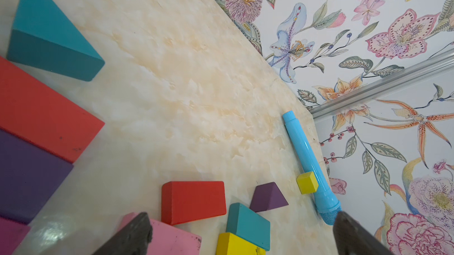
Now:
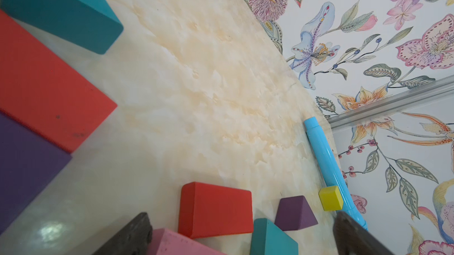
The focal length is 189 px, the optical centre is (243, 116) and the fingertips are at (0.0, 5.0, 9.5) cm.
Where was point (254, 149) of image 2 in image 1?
[230, 146]
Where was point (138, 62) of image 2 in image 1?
[120, 83]
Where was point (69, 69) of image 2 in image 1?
[63, 99]
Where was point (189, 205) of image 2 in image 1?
[168, 199]
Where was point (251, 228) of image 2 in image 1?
[225, 212]
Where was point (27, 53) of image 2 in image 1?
[32, 93]
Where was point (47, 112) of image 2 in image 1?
[52, 135]
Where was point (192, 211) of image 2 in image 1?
[170, 204]
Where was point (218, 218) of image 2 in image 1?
[194, 207]
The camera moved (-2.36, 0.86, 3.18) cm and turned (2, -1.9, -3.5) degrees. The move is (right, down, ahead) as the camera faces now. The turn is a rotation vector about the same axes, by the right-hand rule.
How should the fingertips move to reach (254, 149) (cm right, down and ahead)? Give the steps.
In image 1: (230, 146)
Lens distortion: small
Corrected for the turn = (230, 146) rotated by (-2, 1.9, 3.5) degrees = (234, 152)
Disparity in x = 234 − 254 = -20 px
Pixels from centre = 234 − 243 = -9 px
Depth = (focal length × move right − pixels from centre × move ahead) / disparity = (189 × (-2.36) − (-9) × 3.18) / (-20) = (-446.04 − (-28.62)) / (-20) = -417.42 / (-20) = 20.9 cm
Right of the camera ≈ 1.2 cm
Down from the camera ≈ 3.4 cm
Offset = (right, down, depth) − fingertips = (1.2, 3.4, 20.9) − (0.0, 5.0, 9.5) = (1.2, -1.6, 11.4) cm
Would the fingertips close on that exact spot? no
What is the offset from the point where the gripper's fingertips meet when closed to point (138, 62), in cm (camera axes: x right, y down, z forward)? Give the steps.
In image 1: (120, 83)
Lens distortion: small
Corrected for the turn = (120, 83) rotated by (-2, 1.9, 3.5) degrees = (131, 83)
Disparity in y = 83 − 62 = 21 px
Pixels from centre = 83 − 116 = -33 px
Depth = (focal length × move down − pixels from centre × move ahead) / disparity = (189 × 0.86 − (-33) × 3.18) / 21 = (162.54 − (-104.94)) / 21 = 267.48 / 21 = 12.7 cm
Right of the camera ≈ -7.0 cm
Down from the camera ≈ -3.4 cm
Offset = (right, down, depth) − fingertips = (-7.0, -3.4, 12.7) − (0.0, 5.0, 9.5) = (-7.0, -8.4, 3.2) cm
Would the fingertips close on that exact spot? no
